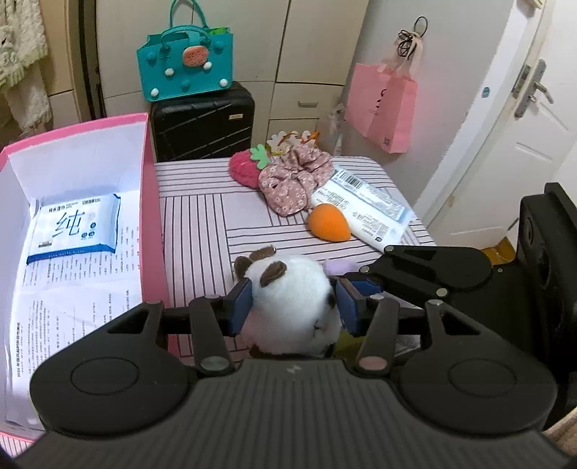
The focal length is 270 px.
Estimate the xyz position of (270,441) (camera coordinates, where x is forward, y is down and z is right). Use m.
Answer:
(0.035, 0.037, -0.004)

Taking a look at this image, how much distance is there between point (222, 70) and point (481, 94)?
2.569 feet

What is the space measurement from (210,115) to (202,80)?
120mm

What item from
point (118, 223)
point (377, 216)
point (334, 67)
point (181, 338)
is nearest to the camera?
point (181, 338)

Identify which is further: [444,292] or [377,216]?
[377,216]

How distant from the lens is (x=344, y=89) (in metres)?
1.146

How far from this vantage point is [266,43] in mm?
870

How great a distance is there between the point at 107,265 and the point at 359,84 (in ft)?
3.266

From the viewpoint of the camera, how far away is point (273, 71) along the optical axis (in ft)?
3.215

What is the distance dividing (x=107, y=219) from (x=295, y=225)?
0.743ft

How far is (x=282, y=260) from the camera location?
0.167 metres

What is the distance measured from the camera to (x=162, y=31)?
675 mm

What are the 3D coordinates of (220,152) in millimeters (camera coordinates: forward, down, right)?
(921, -253, -257)

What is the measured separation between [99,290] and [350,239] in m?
0.293

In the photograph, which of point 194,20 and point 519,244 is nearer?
point 519,244

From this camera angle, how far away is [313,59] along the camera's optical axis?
98.9cm

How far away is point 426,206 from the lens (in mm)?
882

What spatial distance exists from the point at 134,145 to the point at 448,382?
0.328m

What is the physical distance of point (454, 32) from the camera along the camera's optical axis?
0.546 m

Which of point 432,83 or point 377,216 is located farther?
point 432,83

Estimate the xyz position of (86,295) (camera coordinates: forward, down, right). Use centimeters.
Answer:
(20.5, 7.3, -20.6)

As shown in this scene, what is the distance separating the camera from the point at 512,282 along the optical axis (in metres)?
0.120

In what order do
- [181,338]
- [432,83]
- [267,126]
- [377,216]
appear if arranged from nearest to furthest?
[181,338] → [377,216] → [432,83] → [267,126]
